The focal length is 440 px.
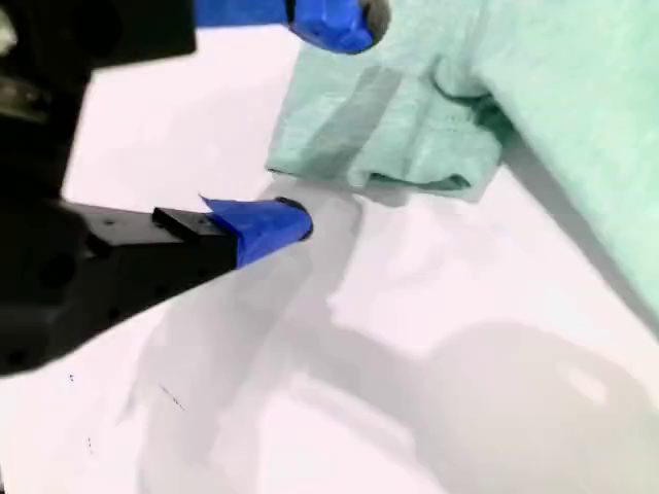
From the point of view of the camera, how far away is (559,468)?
0.08 meters

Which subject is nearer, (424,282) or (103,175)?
(424,282)

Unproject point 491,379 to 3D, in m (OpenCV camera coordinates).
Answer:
(0.028, 0.032, 0.092)

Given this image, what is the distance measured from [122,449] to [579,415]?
0.510 ft

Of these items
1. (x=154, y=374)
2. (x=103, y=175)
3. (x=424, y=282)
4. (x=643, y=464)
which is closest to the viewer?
(x=643, y=464)

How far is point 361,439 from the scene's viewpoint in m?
0.11

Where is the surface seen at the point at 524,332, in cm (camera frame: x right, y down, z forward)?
(3.5, 2.1, 9.0)

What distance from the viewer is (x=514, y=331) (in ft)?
0.30

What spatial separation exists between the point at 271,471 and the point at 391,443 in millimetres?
40

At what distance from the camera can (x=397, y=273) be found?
111 mm

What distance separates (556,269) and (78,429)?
0.19 m

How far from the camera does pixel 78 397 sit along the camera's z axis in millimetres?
188

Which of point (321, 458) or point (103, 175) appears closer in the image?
point (321, 458)

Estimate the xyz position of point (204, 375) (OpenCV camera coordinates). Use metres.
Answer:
(-0.048, 0.049, 0.145)

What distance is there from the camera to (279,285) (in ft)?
0.44

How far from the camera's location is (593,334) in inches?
3.27

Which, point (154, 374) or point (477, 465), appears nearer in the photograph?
point (477, 465)

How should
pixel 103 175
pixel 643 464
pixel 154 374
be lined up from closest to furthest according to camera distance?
pixel 643 464 → pixel 154 374 → pixel 103 175

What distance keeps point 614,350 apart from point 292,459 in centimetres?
8.3

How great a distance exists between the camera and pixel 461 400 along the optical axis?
0.310 ft

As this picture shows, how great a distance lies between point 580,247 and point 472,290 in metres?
0.02

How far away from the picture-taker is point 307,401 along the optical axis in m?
0.12

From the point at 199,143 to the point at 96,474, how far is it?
143mm
